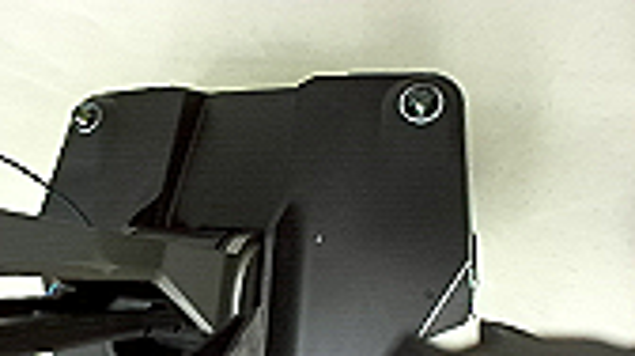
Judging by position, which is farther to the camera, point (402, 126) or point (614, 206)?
point (614, 206)

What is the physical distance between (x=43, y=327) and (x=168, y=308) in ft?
0.340

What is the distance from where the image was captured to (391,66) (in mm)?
771

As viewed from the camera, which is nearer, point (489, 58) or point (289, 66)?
point (489, 58)

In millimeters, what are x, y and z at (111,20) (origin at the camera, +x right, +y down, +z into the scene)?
(-600, -459, 1000)

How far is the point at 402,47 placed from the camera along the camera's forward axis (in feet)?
2.534

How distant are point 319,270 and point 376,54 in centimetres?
55.9

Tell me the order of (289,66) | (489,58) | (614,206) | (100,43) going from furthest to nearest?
(100,43) > (289,66) > (489,58) > (614,206)

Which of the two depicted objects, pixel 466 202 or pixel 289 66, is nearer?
pixel 466 202

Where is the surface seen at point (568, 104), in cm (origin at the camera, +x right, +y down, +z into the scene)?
(48.8, -14.2, 66.2)

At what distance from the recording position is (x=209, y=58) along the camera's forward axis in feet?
2.923

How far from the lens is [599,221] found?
0.614m

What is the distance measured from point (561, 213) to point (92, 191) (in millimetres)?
810

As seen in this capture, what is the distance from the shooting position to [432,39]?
757 mm

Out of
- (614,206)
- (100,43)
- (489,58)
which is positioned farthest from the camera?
(100,43)

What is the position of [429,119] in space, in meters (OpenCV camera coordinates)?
(0.143, -0.074, 0.436)

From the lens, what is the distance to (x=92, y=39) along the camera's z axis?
100.3 cm

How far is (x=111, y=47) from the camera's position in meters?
0.980

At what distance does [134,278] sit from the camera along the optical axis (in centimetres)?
27.2

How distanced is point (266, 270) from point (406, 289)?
0.161 metres

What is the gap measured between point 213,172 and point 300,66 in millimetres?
412

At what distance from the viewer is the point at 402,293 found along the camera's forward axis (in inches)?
15.40

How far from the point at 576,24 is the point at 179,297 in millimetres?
857
